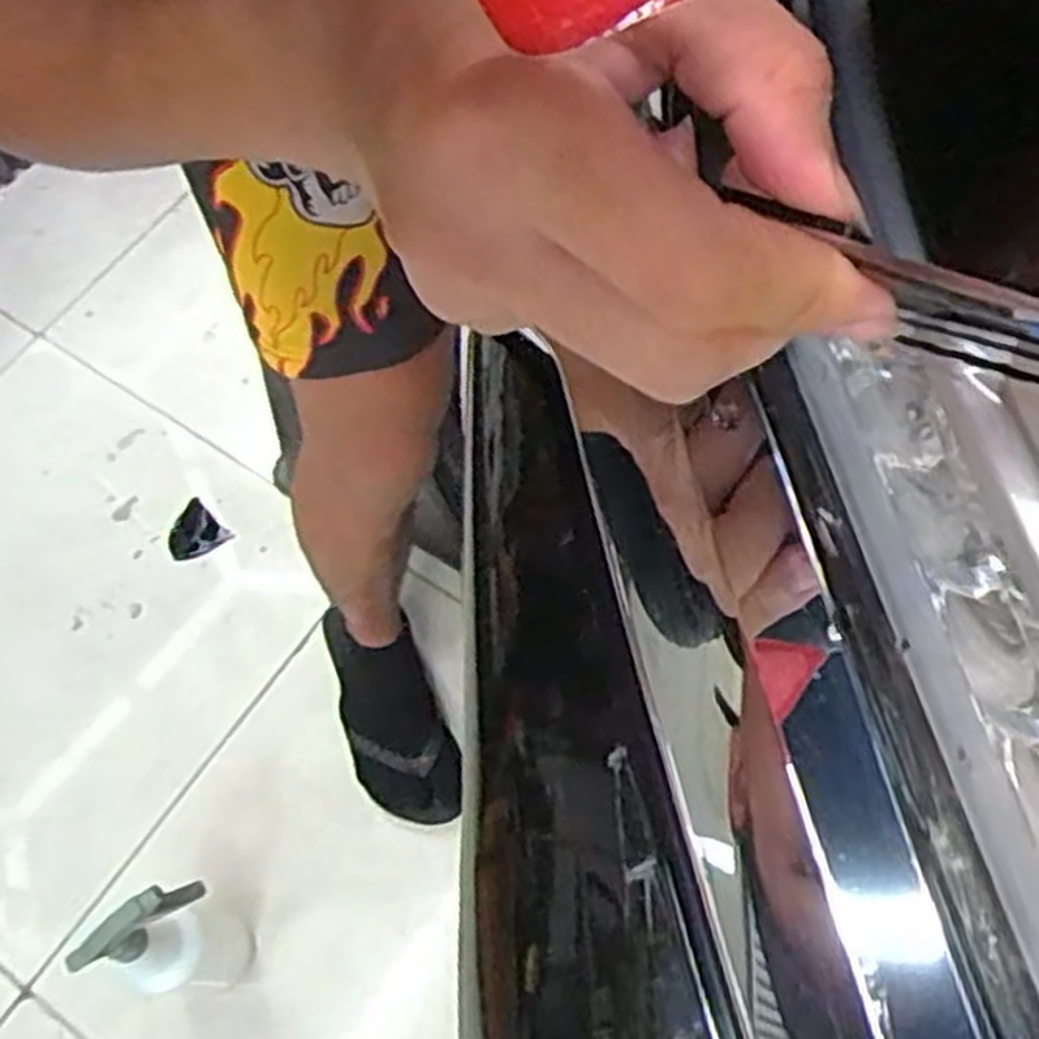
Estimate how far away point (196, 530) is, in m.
1.275
